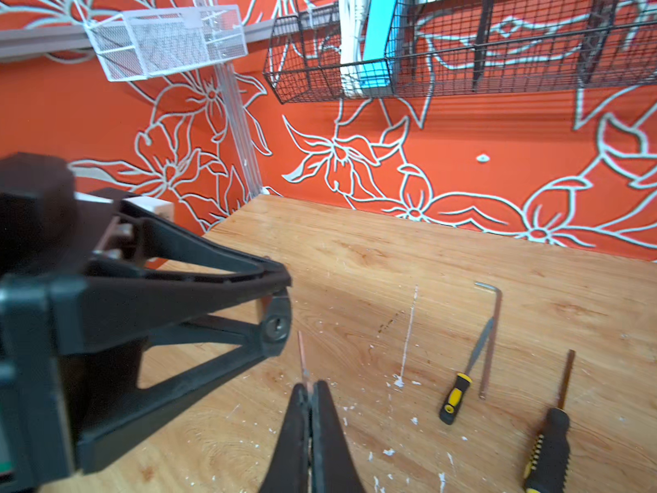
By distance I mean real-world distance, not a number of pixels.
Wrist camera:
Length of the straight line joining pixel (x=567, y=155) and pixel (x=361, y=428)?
51.3 cm
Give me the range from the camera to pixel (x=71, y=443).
8.0 cm
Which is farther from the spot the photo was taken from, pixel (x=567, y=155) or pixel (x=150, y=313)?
pixel (x=567, y=155)
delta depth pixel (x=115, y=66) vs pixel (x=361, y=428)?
14.3 cm
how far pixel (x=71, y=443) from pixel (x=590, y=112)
64.3 cm
